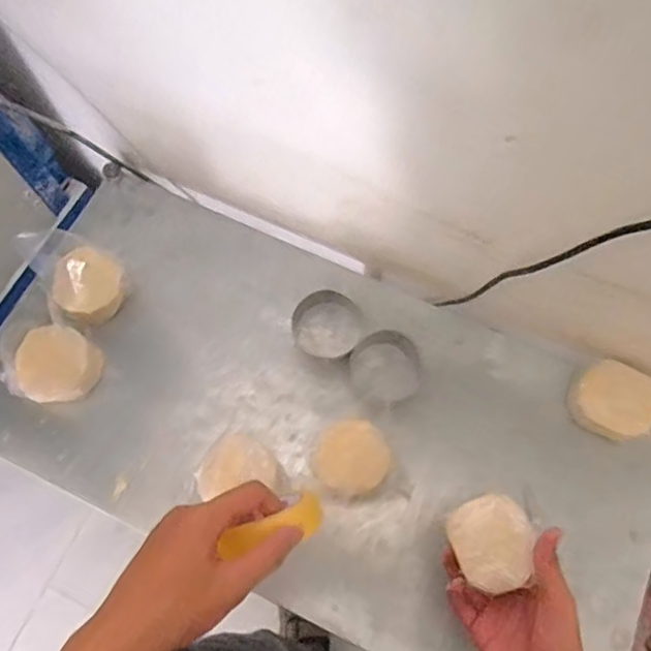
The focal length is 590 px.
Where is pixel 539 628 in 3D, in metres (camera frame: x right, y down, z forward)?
(0.179, 0.253, 0.489)

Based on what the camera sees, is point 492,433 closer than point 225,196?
Yes

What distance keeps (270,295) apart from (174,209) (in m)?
0.181

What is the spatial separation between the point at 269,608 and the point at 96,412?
29.07 inches

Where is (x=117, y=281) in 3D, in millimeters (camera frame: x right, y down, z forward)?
(-249, -53, 701)

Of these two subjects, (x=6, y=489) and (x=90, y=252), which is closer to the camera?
(x=90, y=252)

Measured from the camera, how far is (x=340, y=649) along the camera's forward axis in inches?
47.82

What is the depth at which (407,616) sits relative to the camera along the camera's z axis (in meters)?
0.603

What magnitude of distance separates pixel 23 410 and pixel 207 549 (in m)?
0.395

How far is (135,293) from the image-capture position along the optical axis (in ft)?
2.449

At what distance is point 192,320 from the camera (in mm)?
741

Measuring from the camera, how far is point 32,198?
2.571 feet

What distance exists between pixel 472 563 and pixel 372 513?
14.7cm

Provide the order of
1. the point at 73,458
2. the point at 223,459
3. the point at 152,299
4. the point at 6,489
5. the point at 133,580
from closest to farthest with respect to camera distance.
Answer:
the point at 133,580
the point at 223,459
the point at 73,458
the point at 152,299
the point at 6,489

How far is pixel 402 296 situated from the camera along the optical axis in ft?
2.494

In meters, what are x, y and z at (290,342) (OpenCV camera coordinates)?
(-0.043, 0.021, 0.725)

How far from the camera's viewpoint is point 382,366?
0.707 meters

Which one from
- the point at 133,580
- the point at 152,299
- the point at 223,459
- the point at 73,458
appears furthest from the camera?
the point at 152,299

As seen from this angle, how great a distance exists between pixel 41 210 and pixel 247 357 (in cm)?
36.7

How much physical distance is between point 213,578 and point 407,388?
0.379 meters

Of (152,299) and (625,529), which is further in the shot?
(152,299)

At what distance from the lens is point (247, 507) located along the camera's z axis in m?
0.415

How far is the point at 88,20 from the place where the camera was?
0.598 metres
